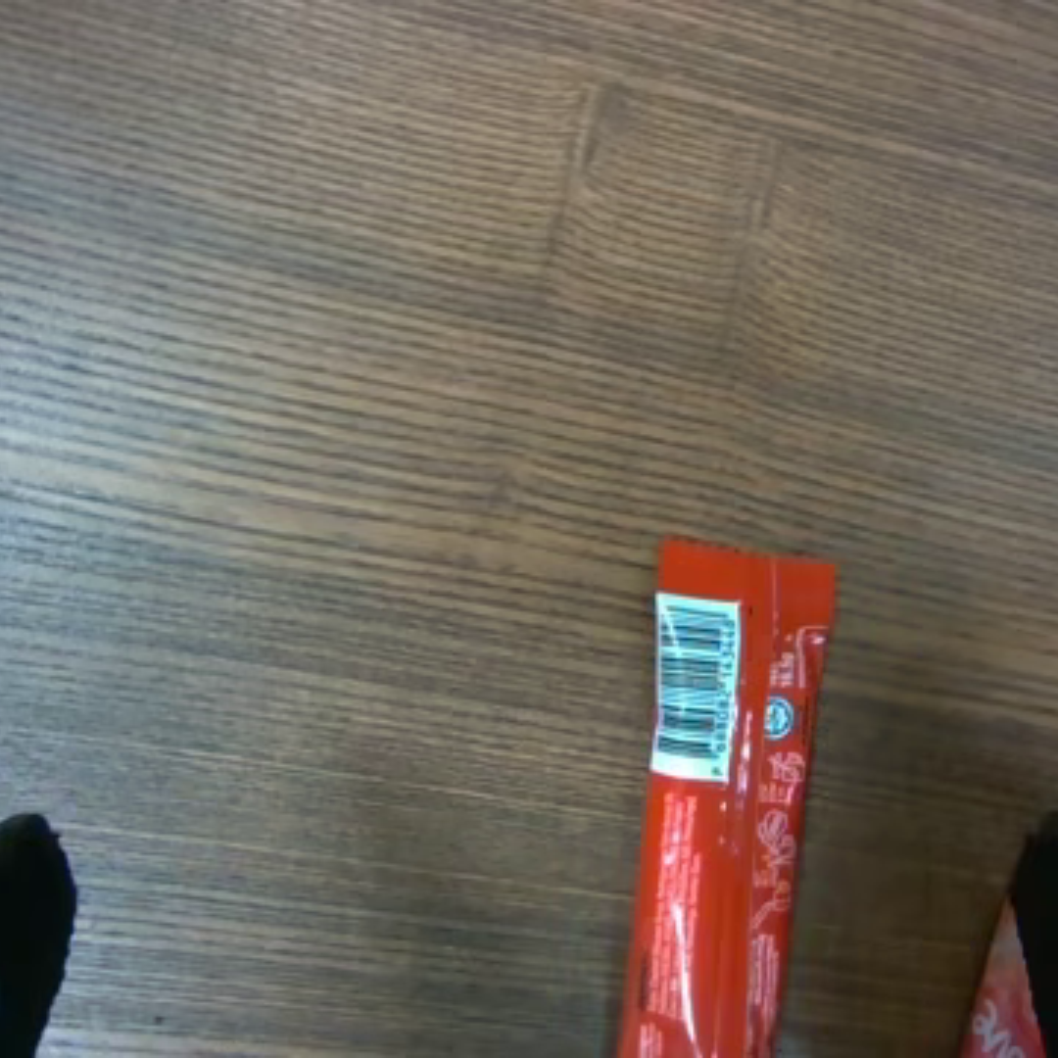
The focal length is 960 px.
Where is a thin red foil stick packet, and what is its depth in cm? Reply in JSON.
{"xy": [745, 603], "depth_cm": 17.7}
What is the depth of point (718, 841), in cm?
17.1
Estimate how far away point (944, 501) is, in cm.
19.0
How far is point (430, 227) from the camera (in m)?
0.173
